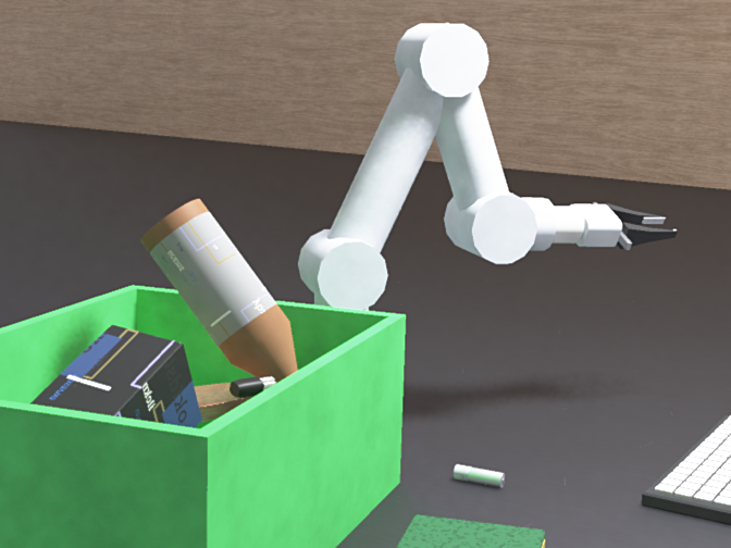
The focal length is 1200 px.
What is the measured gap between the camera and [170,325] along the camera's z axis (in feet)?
4.045

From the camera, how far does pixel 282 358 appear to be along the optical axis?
1.105 meters

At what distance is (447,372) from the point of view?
1.589 metres

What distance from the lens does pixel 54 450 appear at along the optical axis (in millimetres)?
829

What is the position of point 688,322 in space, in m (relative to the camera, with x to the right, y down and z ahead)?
(0.523, 0.079, 1.924)

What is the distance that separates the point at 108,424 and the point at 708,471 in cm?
64.6

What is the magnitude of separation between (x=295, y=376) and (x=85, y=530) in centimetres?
19.5

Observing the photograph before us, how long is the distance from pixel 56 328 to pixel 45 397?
0.677 feet

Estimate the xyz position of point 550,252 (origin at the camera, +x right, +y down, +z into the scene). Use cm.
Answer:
(39.7, -4.5, 255.3)

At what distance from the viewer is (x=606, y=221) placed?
1.392m

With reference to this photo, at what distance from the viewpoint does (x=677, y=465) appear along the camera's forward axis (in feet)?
3.965

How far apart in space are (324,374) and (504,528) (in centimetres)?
20.3

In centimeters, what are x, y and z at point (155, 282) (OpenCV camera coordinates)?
(-37.1, 1.4, 212.7)

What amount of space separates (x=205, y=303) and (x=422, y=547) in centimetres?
30.4

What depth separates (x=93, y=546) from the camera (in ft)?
2.726

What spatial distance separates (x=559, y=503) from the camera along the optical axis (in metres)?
1.137

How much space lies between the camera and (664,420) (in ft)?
4.609
